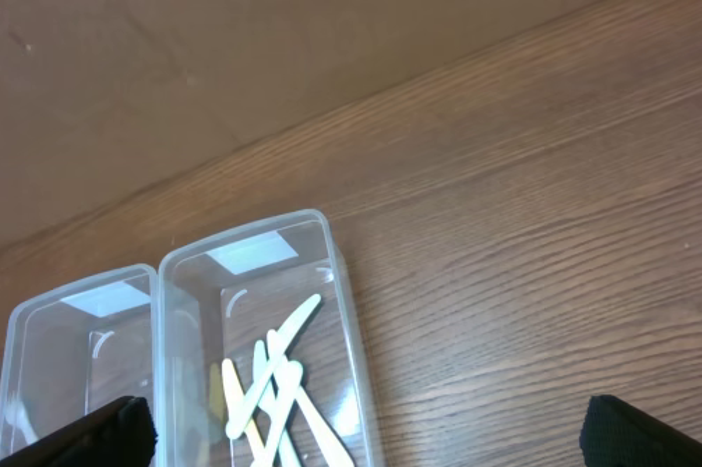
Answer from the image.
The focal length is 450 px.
(1) Gripper-to-translucent white plastic utensil @ (339, 460) alignment offset, please. Give it in centimeters. Return JSON. Count right and up as positive.
Solution: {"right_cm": -2.3, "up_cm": -29.5}
(2) How far does the hand have to reach forward to get level with the translucent white plastic utensil @ (339, 460)? Give it in centimeters. Return JSON.
Solution: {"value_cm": 23.9}
